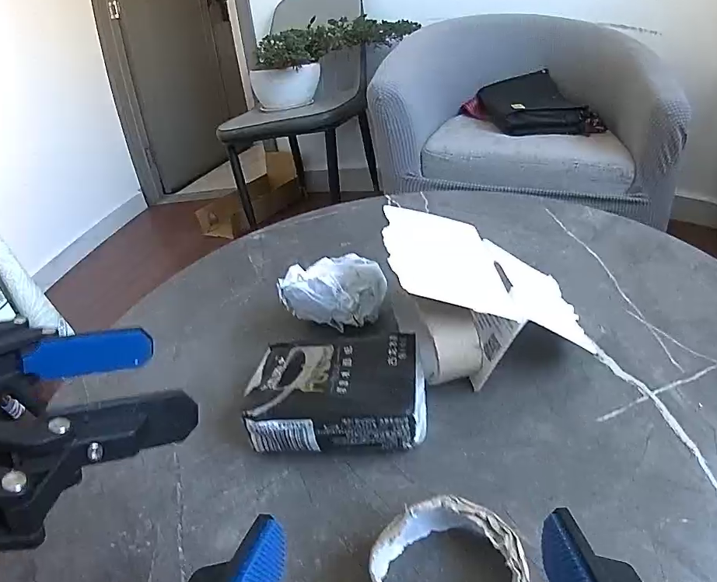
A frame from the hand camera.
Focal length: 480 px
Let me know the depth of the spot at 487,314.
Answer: Approx. 0.193 metres.
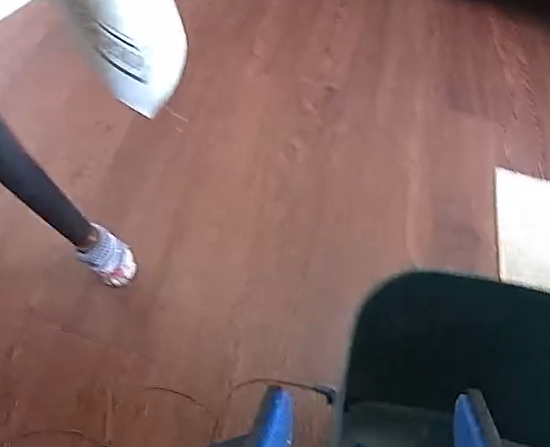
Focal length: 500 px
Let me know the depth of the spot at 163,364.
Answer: Approx. 0.565 metres.
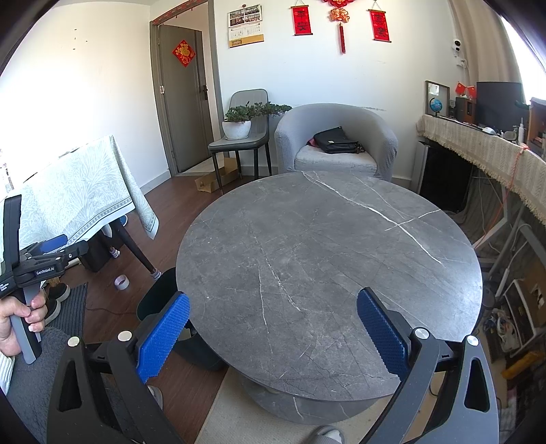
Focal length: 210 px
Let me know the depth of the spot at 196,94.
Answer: Approx. 2.248 metres.
